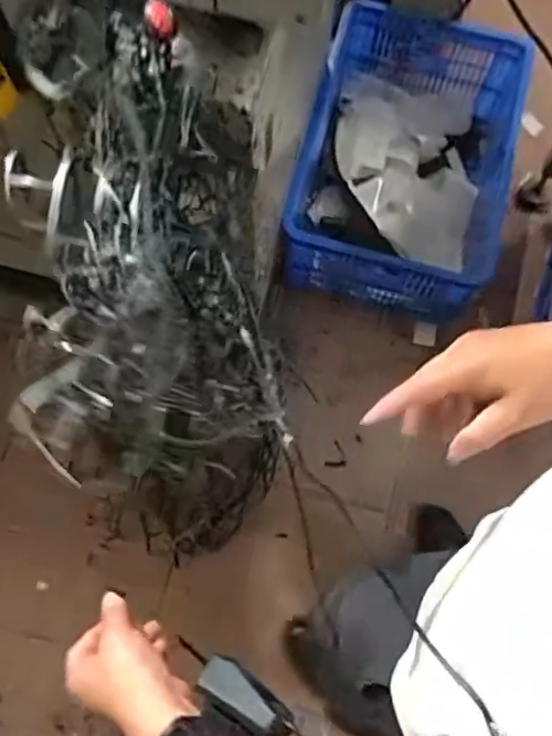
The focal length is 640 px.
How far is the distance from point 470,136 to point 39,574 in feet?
4.38

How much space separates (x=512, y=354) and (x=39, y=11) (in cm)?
63.3

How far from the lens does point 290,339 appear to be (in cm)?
138.0

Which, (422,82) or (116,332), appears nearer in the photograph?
(116,332)

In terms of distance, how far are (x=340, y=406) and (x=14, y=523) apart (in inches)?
28.49

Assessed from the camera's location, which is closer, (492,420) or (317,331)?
(492,420)

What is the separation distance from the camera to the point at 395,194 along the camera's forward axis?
4.797ft

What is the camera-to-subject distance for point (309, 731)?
1154 millimetres

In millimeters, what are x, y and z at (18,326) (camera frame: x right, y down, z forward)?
(-575, -93, 1440)

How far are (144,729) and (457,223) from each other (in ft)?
4.14

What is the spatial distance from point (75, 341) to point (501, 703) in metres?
0.50

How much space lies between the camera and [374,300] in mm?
1404

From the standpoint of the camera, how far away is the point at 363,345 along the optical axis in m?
1.39

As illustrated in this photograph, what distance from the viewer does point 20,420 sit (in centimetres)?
62.3

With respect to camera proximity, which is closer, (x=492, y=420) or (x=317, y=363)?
(x=492, y=420)

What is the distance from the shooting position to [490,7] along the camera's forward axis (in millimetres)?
1271

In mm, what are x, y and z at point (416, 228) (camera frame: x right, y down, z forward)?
(313, -308, 1425)

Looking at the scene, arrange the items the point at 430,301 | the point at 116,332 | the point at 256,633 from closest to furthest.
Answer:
1. the point at 116,332
2. the point at 256,633
3. the point at 430,301

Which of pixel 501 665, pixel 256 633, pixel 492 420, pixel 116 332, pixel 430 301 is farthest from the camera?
pixel 430 301

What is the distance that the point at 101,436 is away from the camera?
2.118ft

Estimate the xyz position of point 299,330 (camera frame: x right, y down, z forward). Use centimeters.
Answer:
(5.1, -8.0, 138.2)

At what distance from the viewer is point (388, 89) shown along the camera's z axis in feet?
4.92

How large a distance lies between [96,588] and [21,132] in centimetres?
83.3
